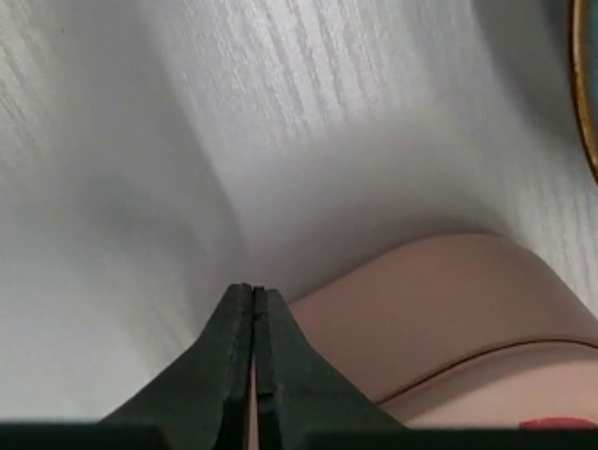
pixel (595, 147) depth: 131 millimeters
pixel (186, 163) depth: 147 millimeters
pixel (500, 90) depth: 156 millimeters
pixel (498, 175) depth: 171 millimeters
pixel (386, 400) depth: 138 millimeters
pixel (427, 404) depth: 133 millimeters
